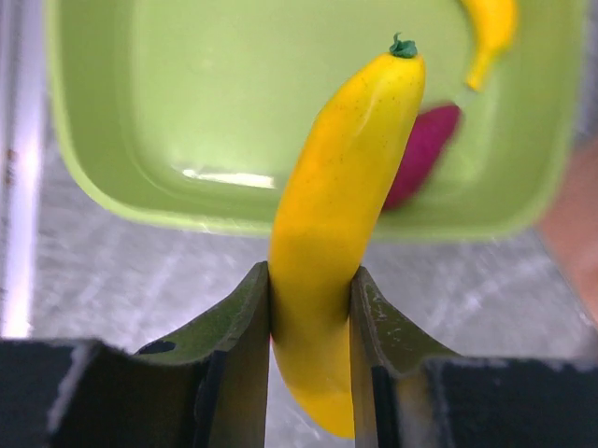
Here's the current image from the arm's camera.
[request] The point at (66, 323) and the lime-green tray near (96, 177): which one is nearer to the camera?
[reply] the lime-green tray near (96, 177)
[request] Could you tell me how far apart the lime-green tray near (96, 177) and the point at (532, 427) really are? (Unit: m)
[reply] 0.295 m
[request] How far would I have to move to get from the point at (337, 425) to the yellow banana near (348, 159) in a straight line? (Unit: m)
[reply] 0.107 m
[request] closer one? the point at (387, 152) / the point at (532, 427)
[reply] the point at (532, 427)
[request] Report the depth value at the yellow banana near (348, 159). (Unit: m)
[reply] 0.108 m
[request] Which has the larger depth value, the point at (54, 91) or the point at (337, 425)?
[reply] the point at (54, 91)
[request] what is distance of the point at (243, 73) to the camera
(Unit: m)
[reply] 0.342 m
[request] Could you estimate how far the point at (35, 152) is from the camera? (Unit: m)
[reply] 0.354 m
